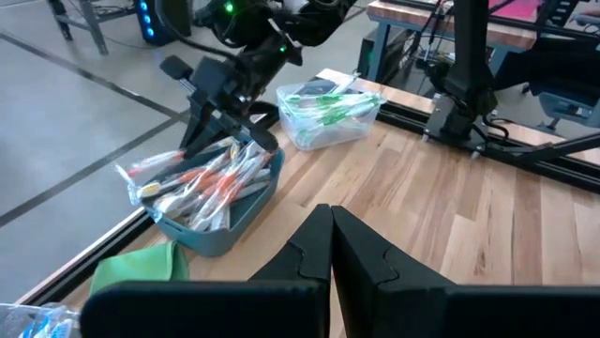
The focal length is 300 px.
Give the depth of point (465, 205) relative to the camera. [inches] 21.9 inches
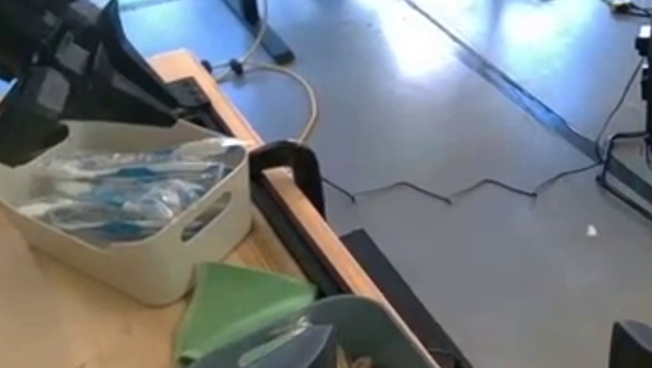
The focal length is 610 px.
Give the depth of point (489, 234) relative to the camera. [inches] 68.5 inches
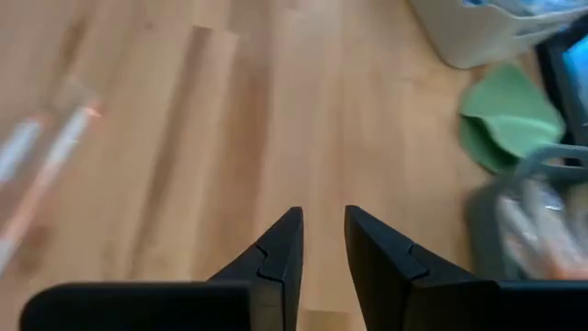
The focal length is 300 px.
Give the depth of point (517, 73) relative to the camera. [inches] 12.7 inches
